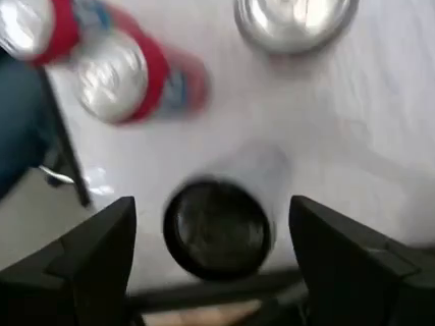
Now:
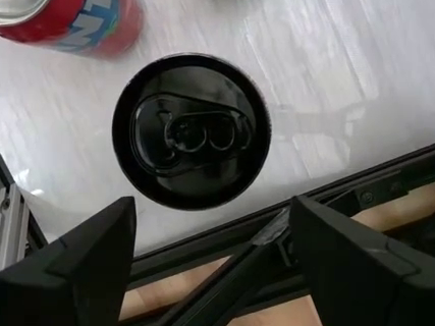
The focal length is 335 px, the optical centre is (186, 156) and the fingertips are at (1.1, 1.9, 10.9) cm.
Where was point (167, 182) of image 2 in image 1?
[196, 257]
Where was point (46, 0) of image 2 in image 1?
[134, 107]
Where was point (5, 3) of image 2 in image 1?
[107, 106]
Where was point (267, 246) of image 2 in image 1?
[287, 307]
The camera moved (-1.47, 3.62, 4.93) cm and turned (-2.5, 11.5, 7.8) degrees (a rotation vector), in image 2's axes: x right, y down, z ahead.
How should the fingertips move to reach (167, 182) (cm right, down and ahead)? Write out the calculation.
In image 1: (196, 257)
Lens distortion: small
With the camera's turn undone = (196, 257) rotated by (2.5, -11.5, -7.8) degrees = (141, 244)
Shift in y = 244 − 182 = 62 px
Pixels from centre = 244 − 156 = 88 px
Depth = (focal length × move down − pixels from centre × move ahead) / shift = (335 × 3.62 − 88 × 4.93) / 62 = (1212.7 − 433.84) / 62 = 778.86 / 62 = 12.6 cm
Right of the camera = (x − centre x) × depth / focal length = (167 − 186) × 12.6 / 335 = -0.7 cm
Down from the camera = (y − centre y) × depth / focal length = (182 − 156) × 12.6 / 335 = 1.0 cm
From the fingertips = (right, down, depth) − fingertips = (-0.7, 1.0, 12.6) − (1.1, 1.9, 10.9) = (-1.8, -0.9, 1.7) cm
Would closing now pinch that exact spot? no
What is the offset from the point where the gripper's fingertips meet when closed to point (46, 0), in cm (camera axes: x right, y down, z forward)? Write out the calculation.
In image 1: (134, 107)
Lens distortion: small
With the camera's turn undone = (134, 107) rotated by (2.5, -11.5, -7.8) degrees = (54, 102)
Shift in y = 102 − 0 = 102 px
Pixels from centre = 102 − 156 = -54 px
Depth = (focal length × move down − pixels from centre × move ahead) / shift = (335 × 3.62 − (-54) × 4.93) / 102 = (1212.7 − (-266.22)) / 102 = 1478.92 / 102 = 14.5 cm
Right of the camera = (x − centre x) × depth / focal length = (46 − 186) × 14.5 / 335 = -6.1 cm
Down from the camera = (y − centre y) × depth / focal length = (0 − 156) × 14.5 / 335 = -6.8 cm
From the fingertips = (right, down, depth) − fingertips = (-6.1, -6.8, 14.5) − (1.1, 1.9, 10.9) = (-7.2, -8.7, 3.6) cm
Would closing now pinch that exact spot? no
